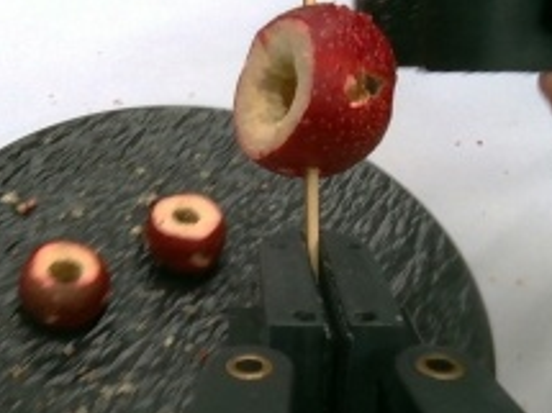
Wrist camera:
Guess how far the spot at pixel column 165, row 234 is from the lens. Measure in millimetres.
201mm
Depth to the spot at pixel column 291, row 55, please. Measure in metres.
0.094m
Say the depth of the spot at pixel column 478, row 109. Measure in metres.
0.366m
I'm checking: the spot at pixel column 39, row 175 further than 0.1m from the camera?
Yes
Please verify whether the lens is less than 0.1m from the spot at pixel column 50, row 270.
No
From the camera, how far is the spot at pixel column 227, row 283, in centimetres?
21.4cm
